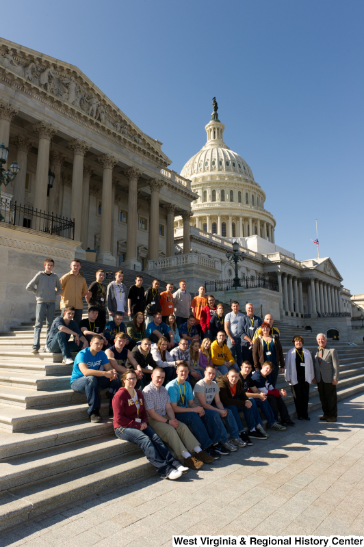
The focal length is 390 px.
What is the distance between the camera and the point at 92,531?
396cm

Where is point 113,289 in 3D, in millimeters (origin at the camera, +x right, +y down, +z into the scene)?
(-1826, 427, 10320)

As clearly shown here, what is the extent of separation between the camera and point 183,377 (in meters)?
6.59

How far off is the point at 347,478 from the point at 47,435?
14.2 ft

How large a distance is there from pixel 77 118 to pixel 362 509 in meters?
27.8

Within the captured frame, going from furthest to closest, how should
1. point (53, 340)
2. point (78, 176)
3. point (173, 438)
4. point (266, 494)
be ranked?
point (78, 176) > point (53, 340) > point (173, 438) > point (266, 494)

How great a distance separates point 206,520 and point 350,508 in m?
1.79

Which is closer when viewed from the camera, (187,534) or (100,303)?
(187,534)

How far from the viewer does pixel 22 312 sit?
1328cm

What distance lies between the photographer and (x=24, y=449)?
5.10m

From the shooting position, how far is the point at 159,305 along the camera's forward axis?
10.6 meters

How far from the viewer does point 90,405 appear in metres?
6.32

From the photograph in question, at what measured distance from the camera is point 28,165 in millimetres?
28406

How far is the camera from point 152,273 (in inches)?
1121

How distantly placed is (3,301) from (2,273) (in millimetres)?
910

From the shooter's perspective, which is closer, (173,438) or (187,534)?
(187,534)

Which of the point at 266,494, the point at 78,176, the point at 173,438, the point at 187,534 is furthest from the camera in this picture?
the point at 78,176

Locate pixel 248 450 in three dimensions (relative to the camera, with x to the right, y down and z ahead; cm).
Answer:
(115, 310, 679)

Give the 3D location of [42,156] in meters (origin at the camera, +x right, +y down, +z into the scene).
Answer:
(-8.70, -7.33, 24.28)

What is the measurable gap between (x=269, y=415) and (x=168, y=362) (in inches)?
98.7

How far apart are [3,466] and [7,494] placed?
0.38 meters

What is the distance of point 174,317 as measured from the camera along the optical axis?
399 inches

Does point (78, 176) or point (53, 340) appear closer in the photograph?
point (53, 340)
